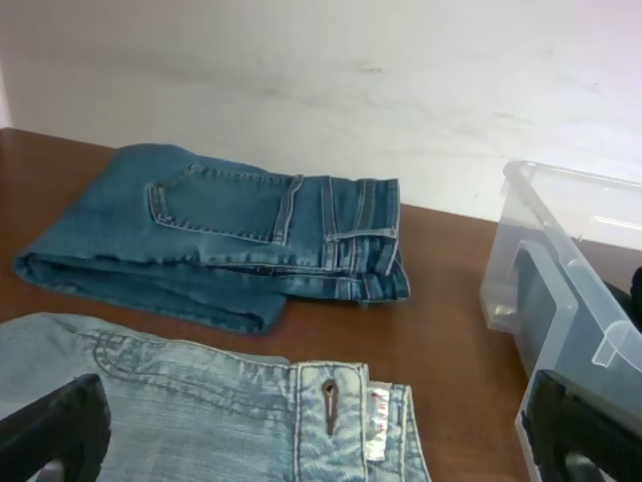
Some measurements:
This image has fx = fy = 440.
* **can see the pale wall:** True.
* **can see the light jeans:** True.
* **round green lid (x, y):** No round green lid in view.
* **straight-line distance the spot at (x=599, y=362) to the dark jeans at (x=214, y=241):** 29.7 cm.
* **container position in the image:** (x=562, y=300)
